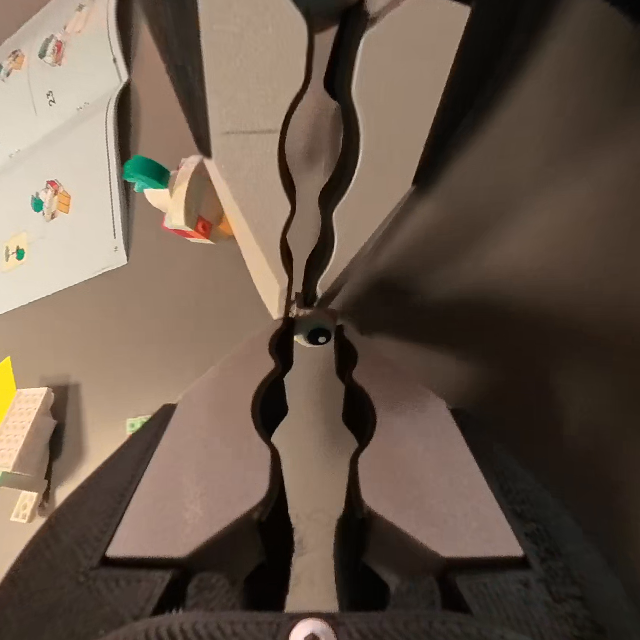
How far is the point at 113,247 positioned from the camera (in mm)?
244

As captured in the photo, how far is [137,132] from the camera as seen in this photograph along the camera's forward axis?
0.263m

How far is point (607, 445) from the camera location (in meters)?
0.116

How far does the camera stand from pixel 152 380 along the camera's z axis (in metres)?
0.207

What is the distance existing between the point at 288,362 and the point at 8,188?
0.307 meters

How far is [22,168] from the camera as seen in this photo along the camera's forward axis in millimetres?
306

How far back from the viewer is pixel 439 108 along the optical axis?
118 millimetres

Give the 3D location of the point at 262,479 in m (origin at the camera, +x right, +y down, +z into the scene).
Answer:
(-0.011, 0.032, 0.073)

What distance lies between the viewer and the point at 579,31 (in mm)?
154

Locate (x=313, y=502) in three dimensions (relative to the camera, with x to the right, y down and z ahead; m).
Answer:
(-0.003, 0.074, 0.151)

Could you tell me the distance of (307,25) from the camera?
104mm

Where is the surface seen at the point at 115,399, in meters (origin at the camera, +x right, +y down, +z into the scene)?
(-0.113, 0.047, 0.216)

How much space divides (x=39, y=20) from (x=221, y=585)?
1.462 ft

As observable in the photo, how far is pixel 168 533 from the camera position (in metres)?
0.063
